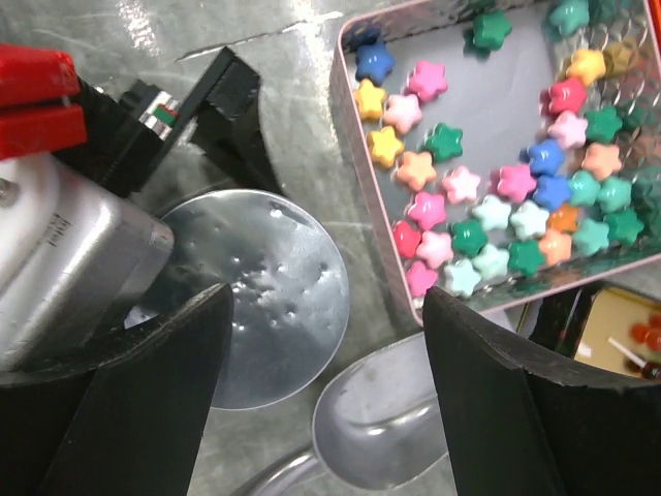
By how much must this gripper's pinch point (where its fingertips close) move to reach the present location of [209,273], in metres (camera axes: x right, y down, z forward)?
(-0.044, -0.008, 0.005)

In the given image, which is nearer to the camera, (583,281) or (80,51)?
(583,281)

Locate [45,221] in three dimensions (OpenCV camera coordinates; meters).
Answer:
(-0.055, -0.005, 0.075)

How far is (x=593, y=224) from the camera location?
0.257 metres

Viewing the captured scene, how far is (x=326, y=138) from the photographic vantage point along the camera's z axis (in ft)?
0.846

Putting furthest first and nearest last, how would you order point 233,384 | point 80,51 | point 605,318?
1. point 605,318
2. point 80,51
3. point 233,384

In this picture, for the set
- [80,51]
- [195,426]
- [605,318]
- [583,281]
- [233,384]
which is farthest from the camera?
[605,318]

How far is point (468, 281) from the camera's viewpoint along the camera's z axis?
250 millimetres

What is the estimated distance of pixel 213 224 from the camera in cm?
15.3

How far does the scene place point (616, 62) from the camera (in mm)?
250

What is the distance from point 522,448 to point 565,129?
0.787ft

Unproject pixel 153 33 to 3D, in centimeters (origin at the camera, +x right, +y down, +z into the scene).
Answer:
(-11.4, -13.0, 24.6)

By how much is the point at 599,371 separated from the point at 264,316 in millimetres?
112

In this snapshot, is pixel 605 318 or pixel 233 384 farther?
pixel 605 318

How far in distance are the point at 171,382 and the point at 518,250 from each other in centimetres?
21.8

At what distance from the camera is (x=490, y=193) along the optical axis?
263 mm

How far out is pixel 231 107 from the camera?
0.145 meters

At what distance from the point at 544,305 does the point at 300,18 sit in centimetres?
23.8

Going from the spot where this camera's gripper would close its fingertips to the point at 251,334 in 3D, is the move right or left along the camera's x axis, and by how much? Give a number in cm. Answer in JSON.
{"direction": "left", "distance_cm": 2.8}

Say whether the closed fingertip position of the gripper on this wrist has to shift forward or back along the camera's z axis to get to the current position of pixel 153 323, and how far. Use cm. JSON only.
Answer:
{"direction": "back", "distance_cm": 4.4}

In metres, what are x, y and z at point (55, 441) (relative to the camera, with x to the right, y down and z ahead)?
(-0.043, 0.030, 0.061)

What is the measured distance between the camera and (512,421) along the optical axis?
7.2cm

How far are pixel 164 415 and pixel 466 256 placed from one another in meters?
0.205

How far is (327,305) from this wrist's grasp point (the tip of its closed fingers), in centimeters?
1.1

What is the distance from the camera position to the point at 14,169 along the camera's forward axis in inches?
2.97

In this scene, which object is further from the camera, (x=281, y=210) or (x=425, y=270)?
(x=425, y=270)

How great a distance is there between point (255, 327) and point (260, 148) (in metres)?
0.085
